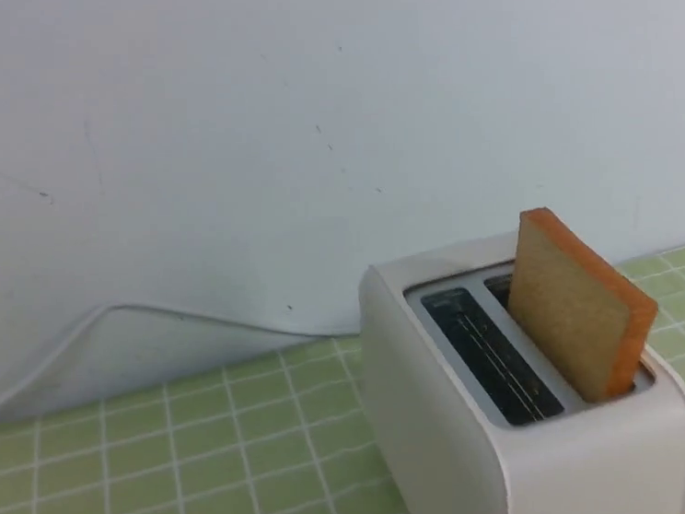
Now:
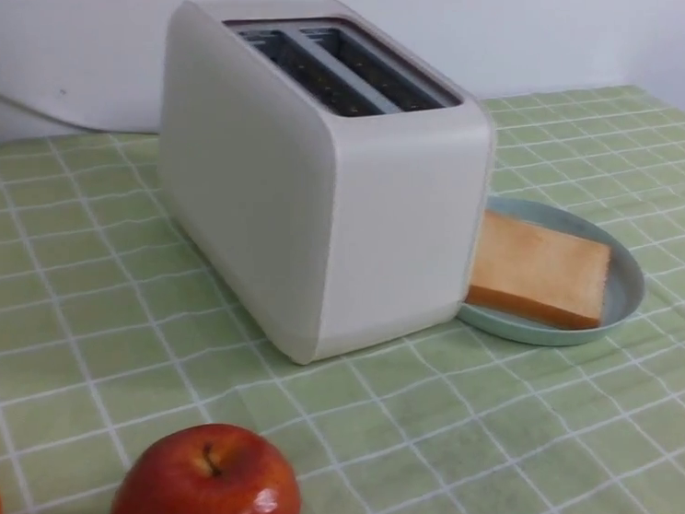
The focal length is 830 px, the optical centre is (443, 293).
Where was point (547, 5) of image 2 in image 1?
out of view
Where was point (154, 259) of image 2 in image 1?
[361, 500]
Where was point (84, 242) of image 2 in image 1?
[299, 482]
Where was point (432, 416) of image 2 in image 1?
out of view
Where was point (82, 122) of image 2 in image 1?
[309, 329]
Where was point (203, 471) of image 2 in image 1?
out of view
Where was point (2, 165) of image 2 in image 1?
[237, 389]
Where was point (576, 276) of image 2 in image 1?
out of view
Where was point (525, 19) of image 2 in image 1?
out of view
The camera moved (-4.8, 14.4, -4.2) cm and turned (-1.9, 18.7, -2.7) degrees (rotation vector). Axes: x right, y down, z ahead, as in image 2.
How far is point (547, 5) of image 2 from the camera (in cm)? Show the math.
Same point in image 1: out of view, so can't triangulate
Depth by eye: about 94.5 cm
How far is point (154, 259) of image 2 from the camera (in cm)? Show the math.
Same point in image 1: (361, 500)
Lens distortion: small
With the camera's turn undone = (361, 500) rotated by (1.9, -18.7, 2.7) degrees = (59, 478)
Shift in y = 478 - 259 = 219 px
Pixels from centre = 478 - 293 = 185 px
Depth = (focal length * move down - pixels from centre * move ahead) / shift = (830 * 14.4 - 185 * (-4.2)) / 219 = (11952 - (-777)) / 219 = 12729 / 219 = 58.1 cm
